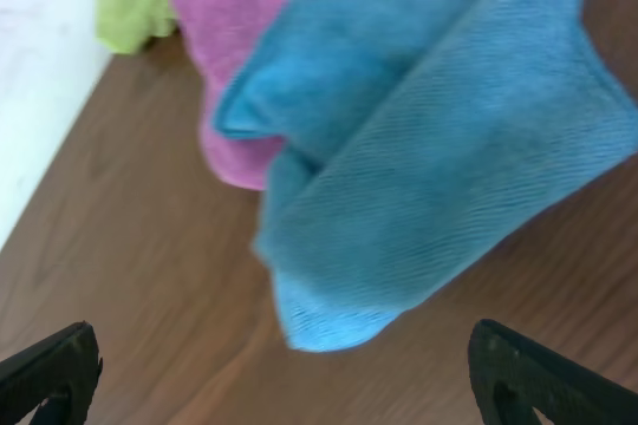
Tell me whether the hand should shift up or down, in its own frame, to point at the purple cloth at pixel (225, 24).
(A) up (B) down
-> (A)
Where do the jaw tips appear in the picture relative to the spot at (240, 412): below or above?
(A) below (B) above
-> (B)
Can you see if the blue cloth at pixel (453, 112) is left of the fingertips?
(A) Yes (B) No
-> (B)
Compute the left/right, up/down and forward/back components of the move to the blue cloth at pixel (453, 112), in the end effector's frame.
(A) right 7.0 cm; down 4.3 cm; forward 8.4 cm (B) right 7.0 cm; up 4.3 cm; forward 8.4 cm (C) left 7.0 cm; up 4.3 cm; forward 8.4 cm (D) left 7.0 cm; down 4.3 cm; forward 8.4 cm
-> (B)
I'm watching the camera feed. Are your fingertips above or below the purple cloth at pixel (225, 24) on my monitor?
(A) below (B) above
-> (A)
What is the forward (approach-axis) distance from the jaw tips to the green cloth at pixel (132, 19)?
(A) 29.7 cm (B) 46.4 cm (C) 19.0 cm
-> (A)
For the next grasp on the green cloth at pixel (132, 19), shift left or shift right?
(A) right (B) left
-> (B)
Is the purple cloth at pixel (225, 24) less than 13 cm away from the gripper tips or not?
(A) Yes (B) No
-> (B)
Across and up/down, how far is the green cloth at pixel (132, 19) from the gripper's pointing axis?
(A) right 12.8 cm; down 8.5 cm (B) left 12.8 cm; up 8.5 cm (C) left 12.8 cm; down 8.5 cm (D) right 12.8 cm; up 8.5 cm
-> (B)
